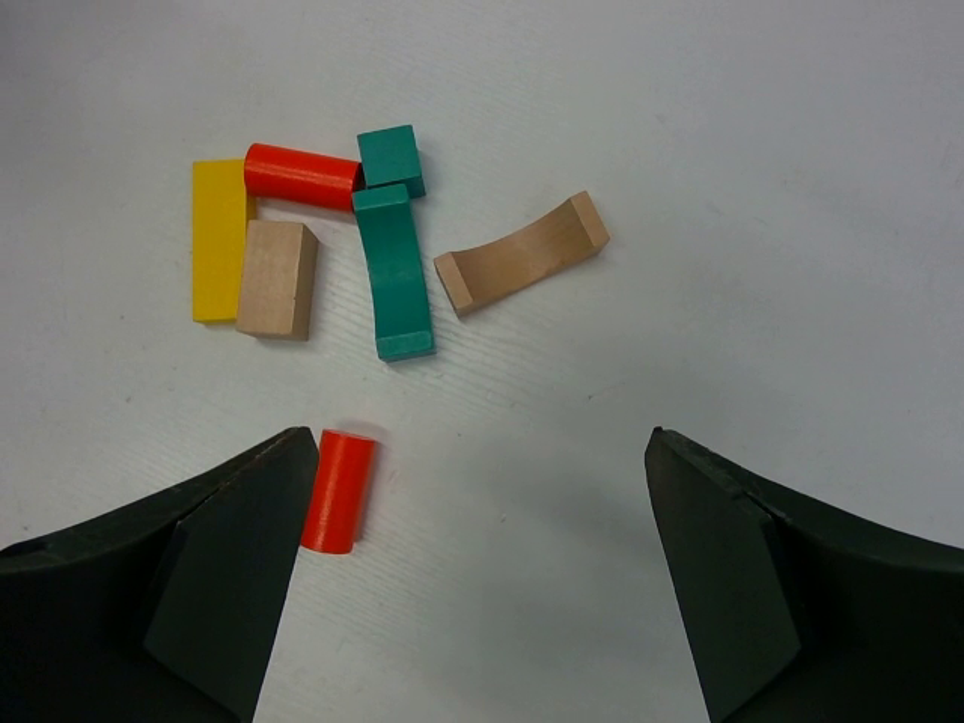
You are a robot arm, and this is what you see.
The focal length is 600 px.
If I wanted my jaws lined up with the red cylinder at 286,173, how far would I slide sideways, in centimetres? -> 8.5 centimetres to the left
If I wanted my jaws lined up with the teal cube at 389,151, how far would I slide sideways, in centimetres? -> 4.0 centimetres to the left
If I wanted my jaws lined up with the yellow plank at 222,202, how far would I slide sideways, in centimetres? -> 11.7 centimetres to the left
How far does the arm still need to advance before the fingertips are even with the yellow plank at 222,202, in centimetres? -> 14.8 centimetres
